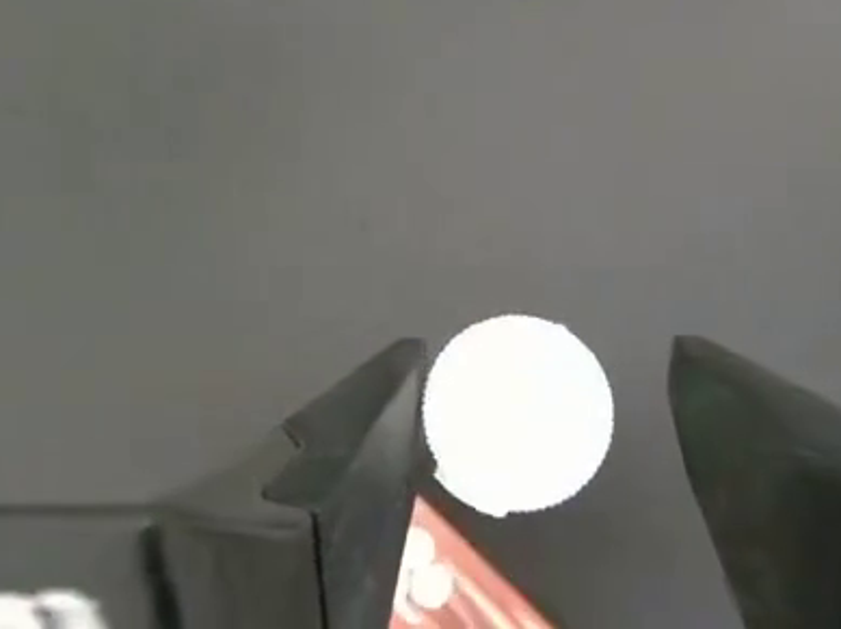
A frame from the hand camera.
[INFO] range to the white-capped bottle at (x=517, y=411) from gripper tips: 1.5 cm.
